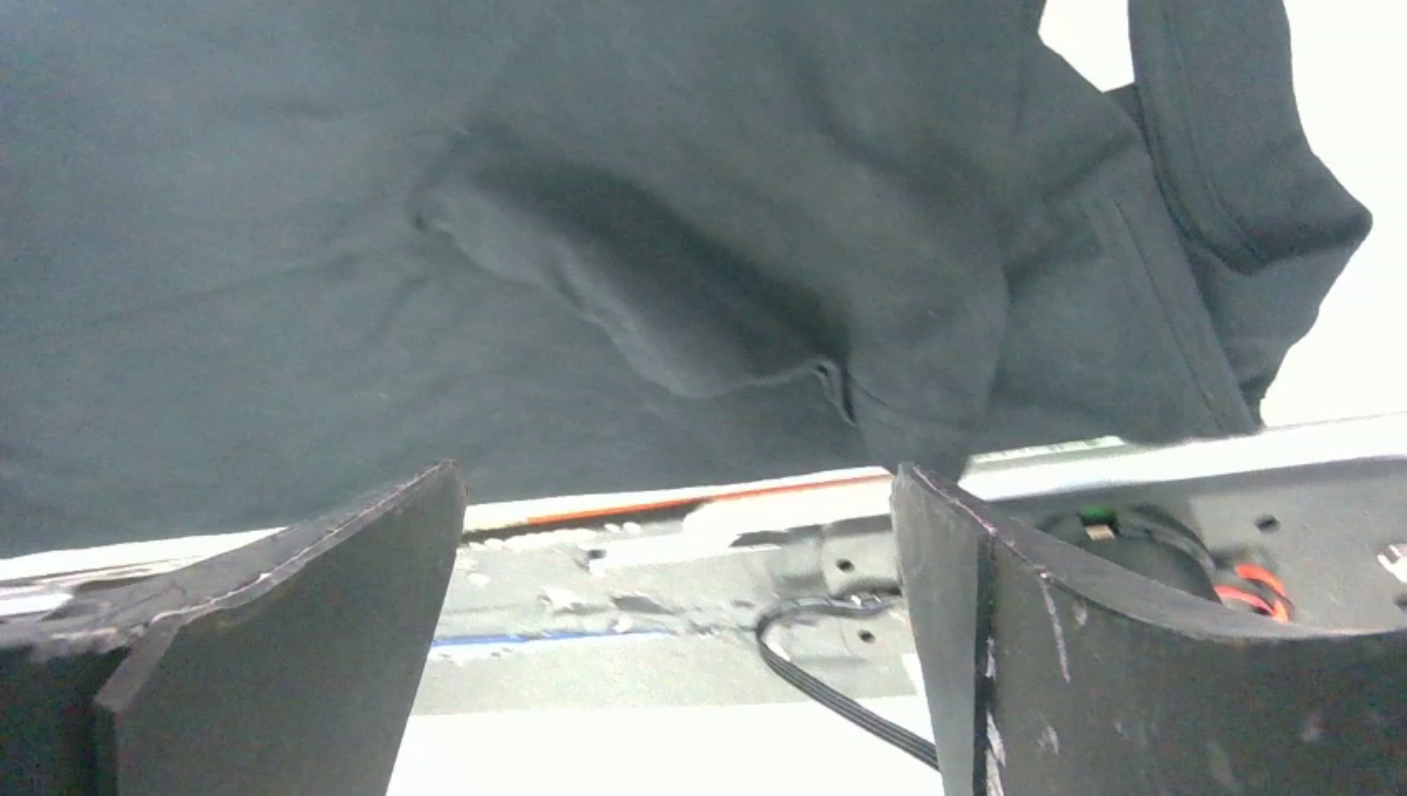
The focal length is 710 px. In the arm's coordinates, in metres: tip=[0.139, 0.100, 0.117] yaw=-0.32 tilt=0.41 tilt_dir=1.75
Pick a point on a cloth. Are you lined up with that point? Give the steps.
Cloth: at (500, 218)
Going straight down, the gripper lands at: (745, 297)
Offset right in the picture ≈ -0.084 m
Offset up in the picture ≈ 0.024 m
Picture right, in the arm's axes = (cos(yaw), sin(yaw)) = (cos(-0.32), sin(-0.32)) = (0.949, -0.315)
Picture up, in the arm's axes = (-sin(yaw), cos(yaw)) = (0.315, 0.949)
Move = offset right × picture right + offset up × picture up = -0.084 × (0.949, -0.315) + 0.024 × (0.315, 0.949) = (-0.072, 0.049) m
New position = tip + move = (0.139, 0.100) + (-0.072, 0.049) = (0.067, 0.149) m
Distance to move = √((-0.072)² + 0.049²) = 0.087 m
Lined up (within 0.02 m)? 0.087 ≥ 0.02, so no
